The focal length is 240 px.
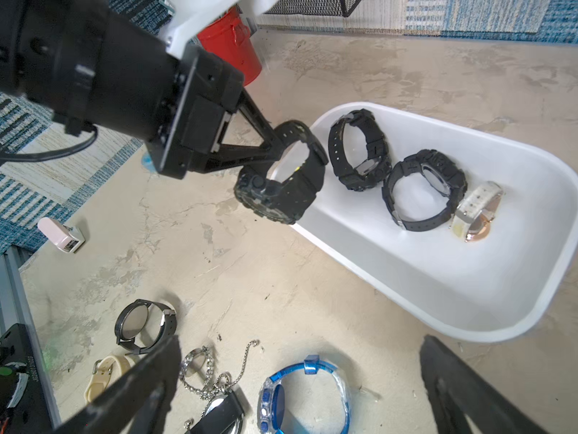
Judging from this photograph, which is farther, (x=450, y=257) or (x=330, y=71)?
(x=330, y=71)

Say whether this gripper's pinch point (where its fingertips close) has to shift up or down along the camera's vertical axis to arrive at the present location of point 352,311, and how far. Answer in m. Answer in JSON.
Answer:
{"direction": "down", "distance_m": 0.039}

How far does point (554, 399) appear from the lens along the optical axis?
0.552ft

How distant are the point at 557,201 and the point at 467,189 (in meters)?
0.06

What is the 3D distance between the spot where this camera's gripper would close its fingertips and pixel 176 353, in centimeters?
4.8

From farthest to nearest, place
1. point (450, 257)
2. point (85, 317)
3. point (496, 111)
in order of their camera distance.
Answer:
point (85, 317) → point (496, 111) → point (450, 257)

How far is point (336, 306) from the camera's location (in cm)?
25.3

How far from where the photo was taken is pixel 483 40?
37.3 centimetres

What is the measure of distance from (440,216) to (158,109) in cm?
24.7

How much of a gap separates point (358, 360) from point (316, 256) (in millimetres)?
108

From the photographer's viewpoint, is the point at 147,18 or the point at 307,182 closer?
the point at 307,182

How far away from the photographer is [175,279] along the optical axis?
343 mm

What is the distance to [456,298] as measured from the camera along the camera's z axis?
0.22 metres

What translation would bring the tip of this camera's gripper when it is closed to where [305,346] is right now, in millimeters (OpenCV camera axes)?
(12, 71, 150)

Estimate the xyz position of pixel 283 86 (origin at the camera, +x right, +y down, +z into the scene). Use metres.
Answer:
(-0.009, -0.239, 0.479)

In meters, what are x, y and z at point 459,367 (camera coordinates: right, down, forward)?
(0.054, 0.044, 0.074)

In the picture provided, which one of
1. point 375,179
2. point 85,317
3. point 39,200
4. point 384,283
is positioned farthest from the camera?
point 39,200

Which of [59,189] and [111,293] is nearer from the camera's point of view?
[111,293]

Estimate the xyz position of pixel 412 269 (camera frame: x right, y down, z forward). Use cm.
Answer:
(12.5, 5.0, 24.1)

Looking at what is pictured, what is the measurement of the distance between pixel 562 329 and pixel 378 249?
0.15 meters

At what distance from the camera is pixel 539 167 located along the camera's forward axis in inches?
7.46

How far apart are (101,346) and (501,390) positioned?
43.7cm

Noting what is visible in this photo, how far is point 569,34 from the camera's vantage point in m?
0.32

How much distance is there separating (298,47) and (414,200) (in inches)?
17.30

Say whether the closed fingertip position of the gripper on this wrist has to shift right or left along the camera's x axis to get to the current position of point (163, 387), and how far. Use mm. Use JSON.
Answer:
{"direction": "left", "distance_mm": 49}

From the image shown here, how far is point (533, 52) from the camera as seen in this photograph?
31.7 centimetres

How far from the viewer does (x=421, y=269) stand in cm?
23.8
